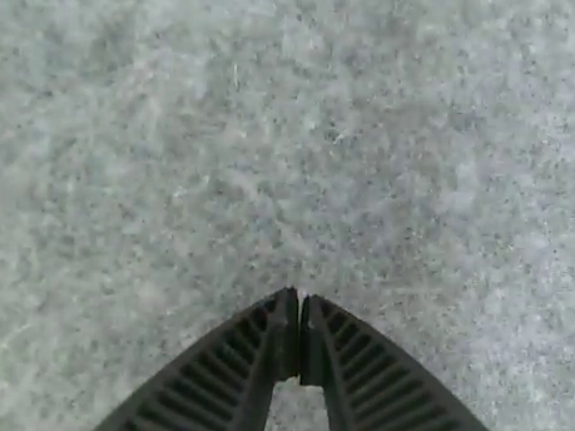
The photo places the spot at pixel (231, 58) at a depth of 5.6 inches.
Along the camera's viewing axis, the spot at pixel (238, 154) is 5.5 inches out.
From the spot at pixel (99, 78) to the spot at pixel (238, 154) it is 1.4 inches.
